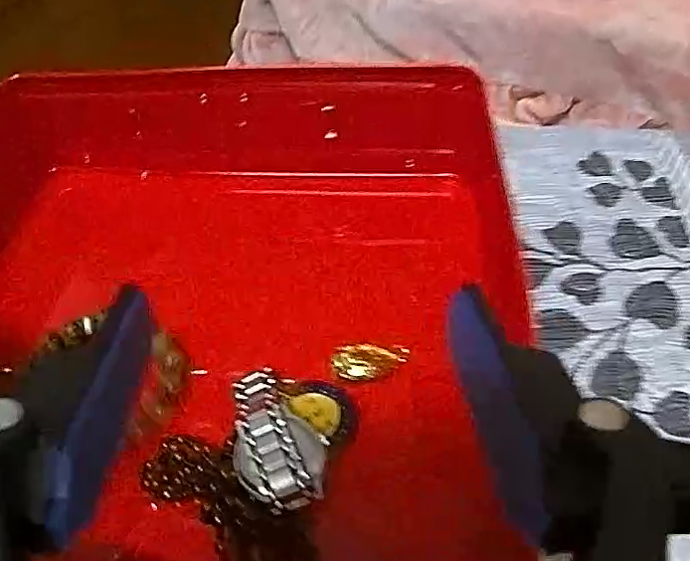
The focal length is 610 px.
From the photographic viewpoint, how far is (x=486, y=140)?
0.798ft

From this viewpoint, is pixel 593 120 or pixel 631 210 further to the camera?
pixel 593 120

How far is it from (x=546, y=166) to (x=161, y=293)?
0.20 m

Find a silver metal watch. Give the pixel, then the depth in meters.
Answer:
(277, 442), 0.197 meters

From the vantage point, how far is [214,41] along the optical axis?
1346 millimetres

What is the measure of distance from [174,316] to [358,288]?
0.08 m

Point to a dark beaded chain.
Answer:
(246, 531)

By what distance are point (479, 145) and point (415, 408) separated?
11.5 cm

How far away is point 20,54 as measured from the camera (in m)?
1.35

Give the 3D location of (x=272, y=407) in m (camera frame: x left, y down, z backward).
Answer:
(0.024, 0.045, -0.209)

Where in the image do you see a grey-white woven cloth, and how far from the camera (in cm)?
(648, 253), 26.7 cm

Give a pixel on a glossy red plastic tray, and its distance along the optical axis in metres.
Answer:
(260, 133), 0.292 metres

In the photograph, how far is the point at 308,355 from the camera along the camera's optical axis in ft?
0.81

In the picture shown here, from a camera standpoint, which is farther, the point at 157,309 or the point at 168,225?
the point at 168,225

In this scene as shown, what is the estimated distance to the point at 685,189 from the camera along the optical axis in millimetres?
289

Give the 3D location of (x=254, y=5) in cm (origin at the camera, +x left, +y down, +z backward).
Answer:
(10.8, -32.6, -67.3)

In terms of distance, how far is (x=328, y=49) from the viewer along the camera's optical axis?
25.89 inches

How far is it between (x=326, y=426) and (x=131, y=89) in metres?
0.18

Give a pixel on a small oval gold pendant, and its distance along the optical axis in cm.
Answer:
[372, 359], 23.9 cm

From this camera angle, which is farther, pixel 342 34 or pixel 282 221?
pixel 342 34

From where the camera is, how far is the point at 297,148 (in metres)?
0.30

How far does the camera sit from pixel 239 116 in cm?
28.6
